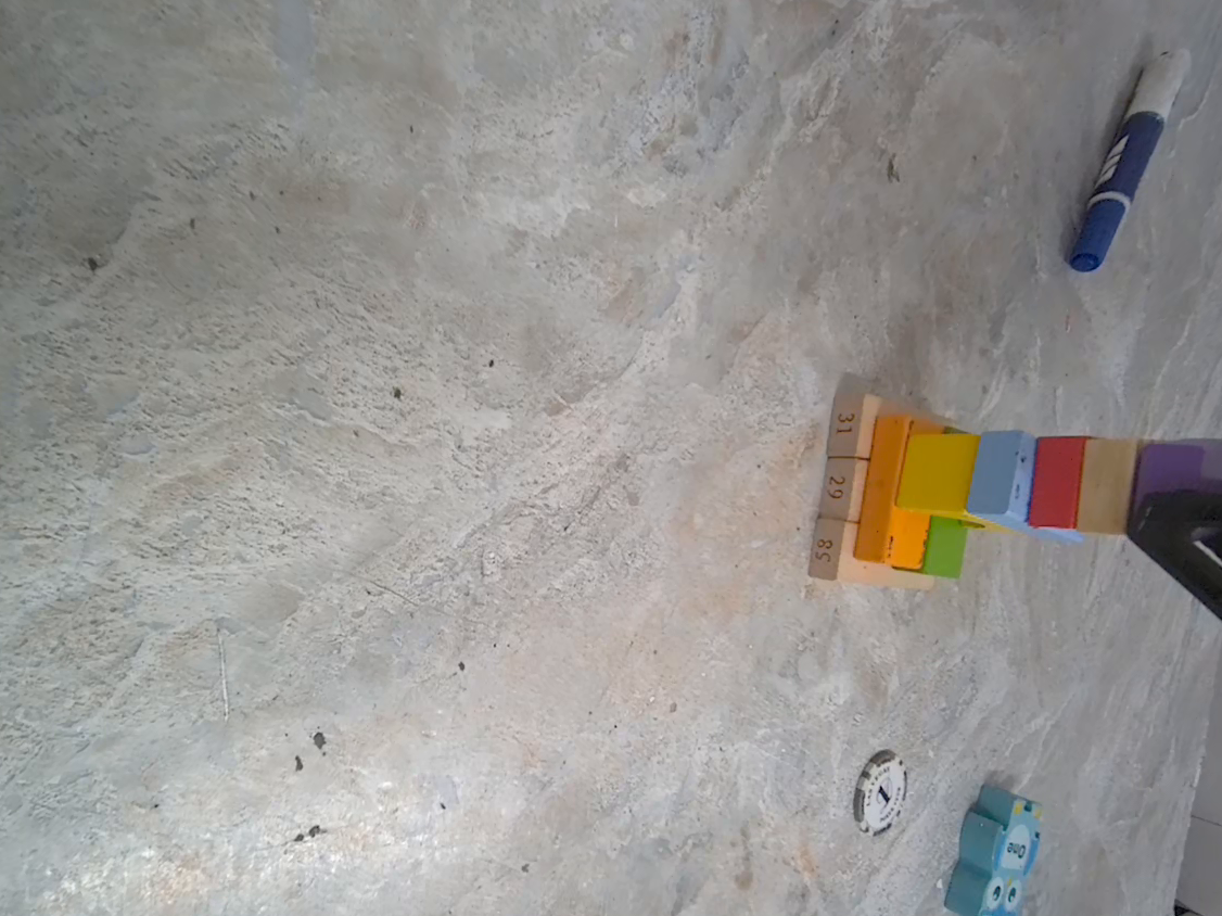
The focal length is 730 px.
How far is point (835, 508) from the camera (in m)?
0.32
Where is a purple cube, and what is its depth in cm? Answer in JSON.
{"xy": [1181, 465], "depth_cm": 23.6}
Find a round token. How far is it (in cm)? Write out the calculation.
Location: (879, 793)
Edges: (880, 751), (880, 834)
Size in pixels = 834 - 751 = 83 px
Physical size ≈ 4.1 cm
Depth = focal length × physical size / size in pixels = 730 × 4.1 / 83 = 36.1 cm
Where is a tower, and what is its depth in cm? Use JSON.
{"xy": [965, 504], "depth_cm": 27.3}
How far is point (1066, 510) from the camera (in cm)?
25.5
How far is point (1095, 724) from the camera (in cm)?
49.6
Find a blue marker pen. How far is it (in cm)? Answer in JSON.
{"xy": [1123, 160], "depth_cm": 39.3}
